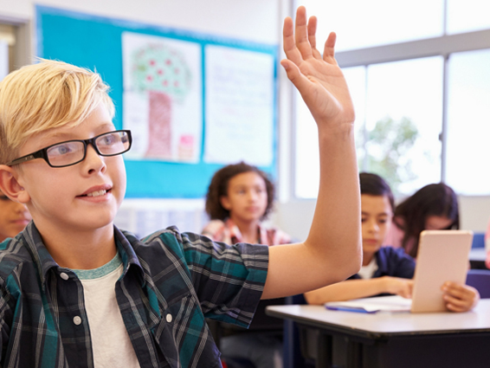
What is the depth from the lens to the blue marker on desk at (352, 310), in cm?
194.4
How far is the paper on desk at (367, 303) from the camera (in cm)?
199.8
